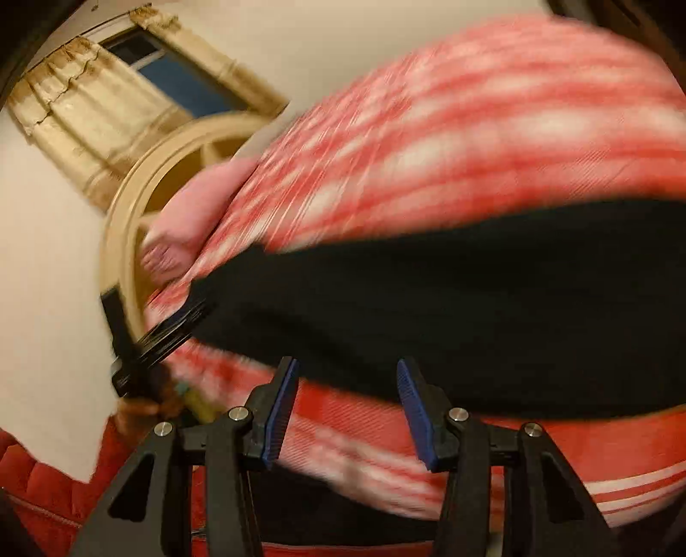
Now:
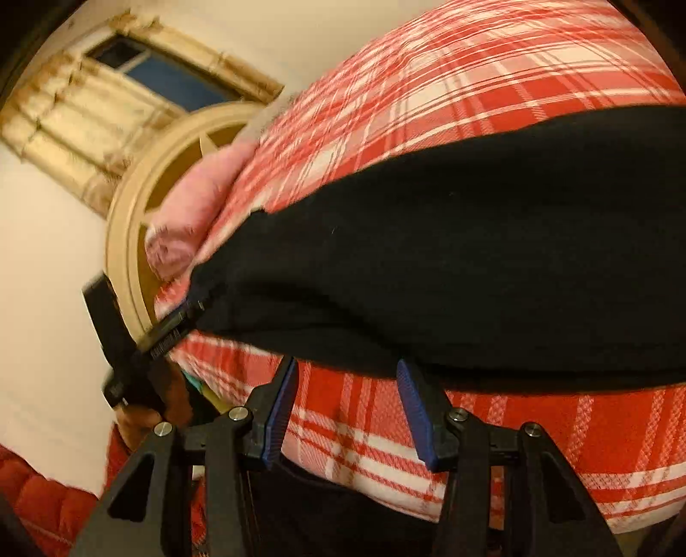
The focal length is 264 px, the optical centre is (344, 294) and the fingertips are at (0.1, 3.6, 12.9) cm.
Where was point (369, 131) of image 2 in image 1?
[368, 175]
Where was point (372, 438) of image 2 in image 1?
[369, 447]
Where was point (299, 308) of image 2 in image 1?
[292, 337]
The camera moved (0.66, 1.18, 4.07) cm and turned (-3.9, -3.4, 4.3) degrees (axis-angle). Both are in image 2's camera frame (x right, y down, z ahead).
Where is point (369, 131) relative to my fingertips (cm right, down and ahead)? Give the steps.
Same point in image 1: (368, 175)
Lens distortion: too large to triangulate
Depth ≈ 25.3 cm
Right of the camera ≈ 2.7 cm
Down from the camera ≈ -18.2 cm
Offset = (right, down, depth) - fingertips = (2.7, -18.2, 25.3) - (0.1, 3.6, 12.9) = (2.6, -21.8, 12.4) cm
Between the fingers? no
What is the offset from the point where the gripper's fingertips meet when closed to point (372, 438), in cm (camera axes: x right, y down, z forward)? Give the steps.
Same point in image 1: (369, 447)
Lens distortion: too large to triangulate
Depth ≈ 12.7 cm
Right of the camera ≈ 1.5 cm
Down from the camera ≈ 7.8 cm
Offset = (right, down, depth) - fingertips = (1.5, 7.8, 12.7) - (0.1, 3.6, 12.9) = (1.4, 4.2, -0.2) cm
Between the fingers? no
